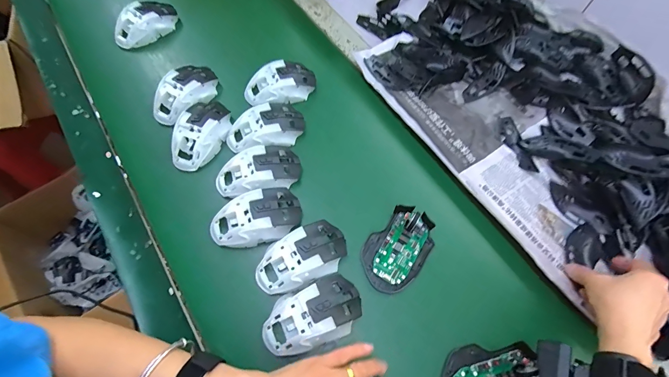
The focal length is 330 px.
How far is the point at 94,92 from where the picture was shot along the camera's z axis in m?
0.58

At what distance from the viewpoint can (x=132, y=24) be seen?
0.55m

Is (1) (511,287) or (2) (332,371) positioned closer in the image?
(2) (332,371)

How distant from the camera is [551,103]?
51.1 cm

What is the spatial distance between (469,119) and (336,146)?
0.23 meters

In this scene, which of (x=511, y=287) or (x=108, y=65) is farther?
(x=108, y=65)

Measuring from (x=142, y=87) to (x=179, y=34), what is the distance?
0.386 feet

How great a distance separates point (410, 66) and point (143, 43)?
0.47 m

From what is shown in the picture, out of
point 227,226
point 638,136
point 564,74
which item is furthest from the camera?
point 564,74

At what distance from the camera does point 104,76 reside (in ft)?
1.89

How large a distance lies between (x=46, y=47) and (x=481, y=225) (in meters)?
0.77

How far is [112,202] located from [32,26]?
0.41 metres

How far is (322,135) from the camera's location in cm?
50.5

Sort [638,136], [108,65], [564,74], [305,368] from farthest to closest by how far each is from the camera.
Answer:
[108,65] → [564,74] → [638,136] → [305,368]

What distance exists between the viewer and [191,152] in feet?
1.53

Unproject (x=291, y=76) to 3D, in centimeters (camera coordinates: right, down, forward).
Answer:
(-6.9, -17.7, 51.2)

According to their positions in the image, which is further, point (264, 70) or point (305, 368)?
point (264, 70)

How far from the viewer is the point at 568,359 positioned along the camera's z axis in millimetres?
322

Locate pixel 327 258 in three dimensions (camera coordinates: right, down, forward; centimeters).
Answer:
(-0.8, 8.5, 39.7)

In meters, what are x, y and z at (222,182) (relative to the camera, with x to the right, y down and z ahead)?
(-0.157, -0.009, 0.453)

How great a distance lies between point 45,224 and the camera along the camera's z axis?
2.947ft

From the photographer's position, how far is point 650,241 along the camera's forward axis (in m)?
0.45

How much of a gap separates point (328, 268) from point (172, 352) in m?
0.18
